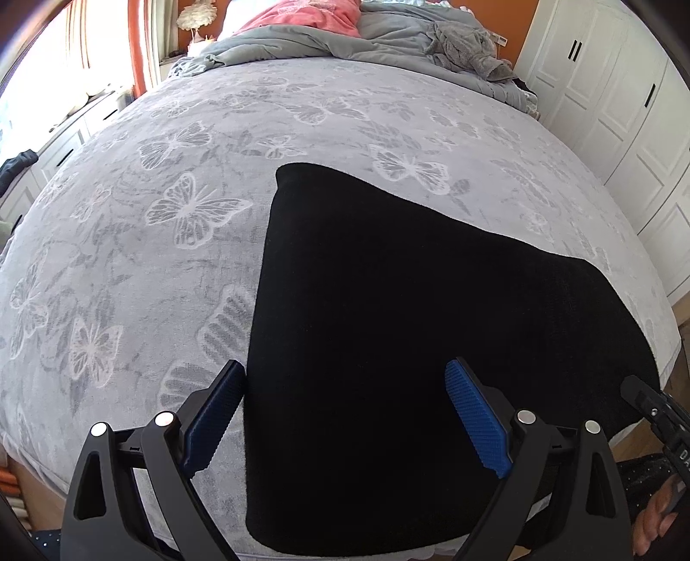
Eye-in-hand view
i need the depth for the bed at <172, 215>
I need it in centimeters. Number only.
21.4
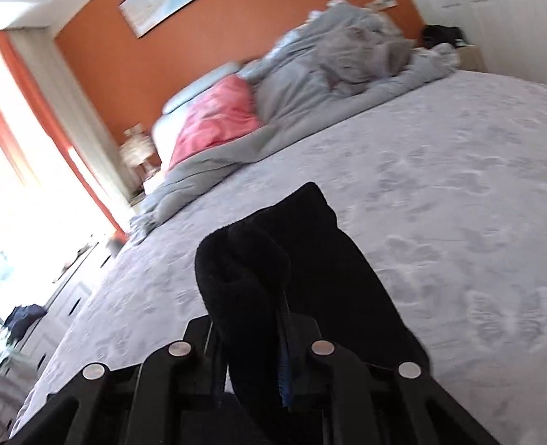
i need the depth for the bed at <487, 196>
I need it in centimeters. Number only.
37.6
